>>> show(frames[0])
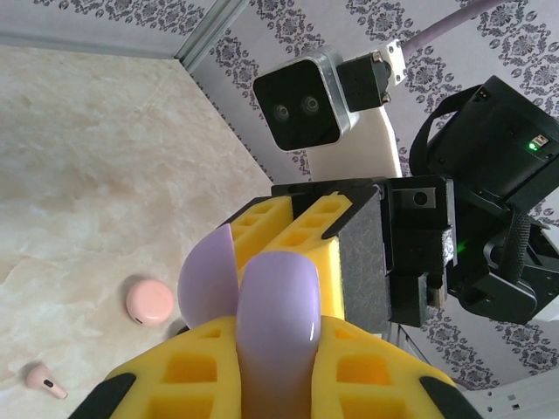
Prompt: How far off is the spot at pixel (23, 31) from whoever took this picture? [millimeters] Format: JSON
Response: {"value_mm": 455}

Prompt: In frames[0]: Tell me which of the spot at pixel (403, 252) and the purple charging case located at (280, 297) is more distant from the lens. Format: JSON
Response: {"value": "spot at pixel (403, 252)"}

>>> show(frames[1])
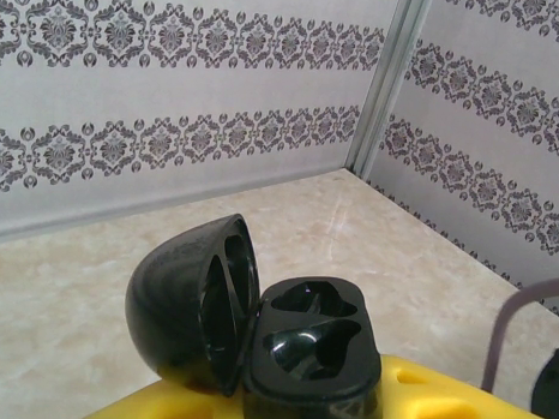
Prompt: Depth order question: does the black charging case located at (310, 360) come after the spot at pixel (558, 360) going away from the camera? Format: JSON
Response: {"value": false}

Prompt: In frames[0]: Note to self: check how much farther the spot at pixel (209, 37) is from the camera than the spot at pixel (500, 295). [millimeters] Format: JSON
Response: {"value_mm": 502}

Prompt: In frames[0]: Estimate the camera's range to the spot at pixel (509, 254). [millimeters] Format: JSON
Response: {"value_mm": 215}

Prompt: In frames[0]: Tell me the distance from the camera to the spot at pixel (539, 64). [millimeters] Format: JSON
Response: {"value_mm": 542}

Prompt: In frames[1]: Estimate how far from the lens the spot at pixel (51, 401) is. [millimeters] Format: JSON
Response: {"value_mm": 364}

